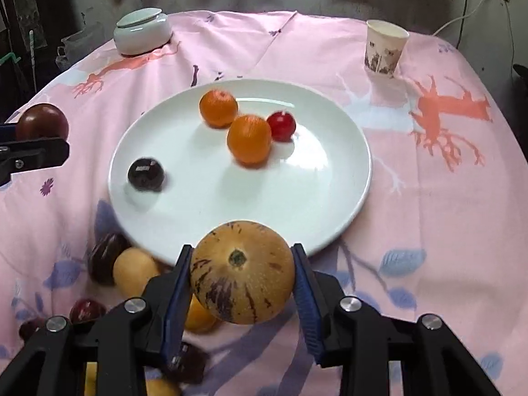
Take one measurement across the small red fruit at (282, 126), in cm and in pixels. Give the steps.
True size ≈ 3.4 cm
Edge pixels: (277, 111), (288, 141)
Size in pixels = sqrt((288 - 277)^2 + (141 - 111)^2) = 32 px
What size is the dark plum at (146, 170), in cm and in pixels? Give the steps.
True size ≈ 3.2 cm
Edge pixels: (145, 191), (147, 158)
Size in pixels = sqrt((147 - 145)^2 + (191 - 158)^2) = 33 px
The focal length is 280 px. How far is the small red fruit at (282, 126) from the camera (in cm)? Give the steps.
Depth = focal length * true size / size in pixels = 280 * 3.4 / 32 = 29.8 cm
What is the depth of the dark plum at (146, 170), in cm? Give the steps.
Depth = focal length * true size / size in pixels = 280 * 3.2 / 33 = 27.2 cm
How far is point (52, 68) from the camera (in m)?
1.303
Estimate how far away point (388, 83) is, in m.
0.374
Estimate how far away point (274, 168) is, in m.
0.274
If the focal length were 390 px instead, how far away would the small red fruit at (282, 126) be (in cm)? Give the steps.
Depth = focal length * true size / size in pixels = 390 * 3.4 / 32 = 41.4 cm
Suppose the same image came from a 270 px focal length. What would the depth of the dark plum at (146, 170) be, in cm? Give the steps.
Depth = focal length * true size / size in pixels = 270 * 3.2 / 33 = 26.2 cm
